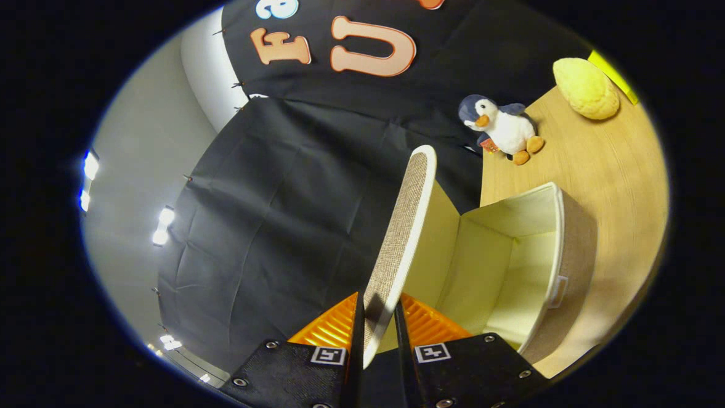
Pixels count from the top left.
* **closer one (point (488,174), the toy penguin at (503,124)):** the toy penguin at (503,124)
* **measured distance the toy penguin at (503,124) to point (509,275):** 38.2 cm
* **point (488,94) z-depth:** 49.3 cm
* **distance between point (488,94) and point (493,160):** 27.7 cm
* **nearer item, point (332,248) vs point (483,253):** point (483,253)
